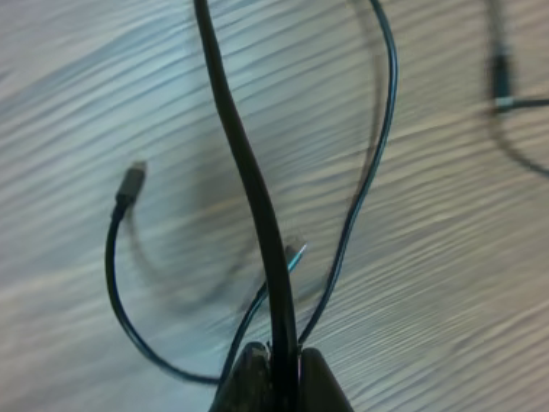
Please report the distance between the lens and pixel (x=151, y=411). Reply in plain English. From the viewpoint of this photo, pixel (x=151, y=411) is 325 mm away.
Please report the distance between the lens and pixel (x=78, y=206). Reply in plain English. From the viewpoint of this photo, pixel (x=78, y=206) is 300 mm away.
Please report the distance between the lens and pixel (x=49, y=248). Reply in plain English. From the viewpoint of this photo, pixel (x=49, y=248) is 301 mm away.
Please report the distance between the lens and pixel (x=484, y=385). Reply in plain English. From the viewpoint of this photo, pixel (x=484, y=385) is 358 mm away.
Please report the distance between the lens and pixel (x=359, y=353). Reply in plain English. From the viewpoint of this photo, pixel (x=359, y=353) is 340 mm away.
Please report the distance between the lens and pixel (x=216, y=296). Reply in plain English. From the viewpoint of this photo, pixel (x=216, y=296) is 320 mm away.
